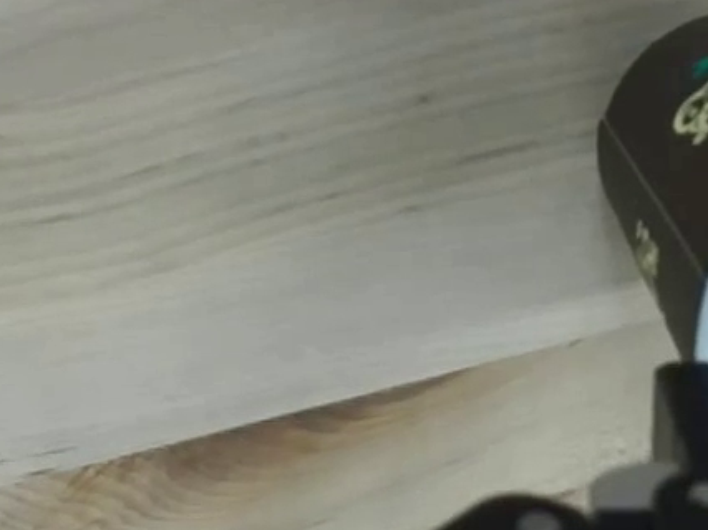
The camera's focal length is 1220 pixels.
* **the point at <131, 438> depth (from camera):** 11.6 in.
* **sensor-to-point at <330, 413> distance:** 11.7 in.
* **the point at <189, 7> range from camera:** 10.3 in.
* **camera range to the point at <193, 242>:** 11.0 in.
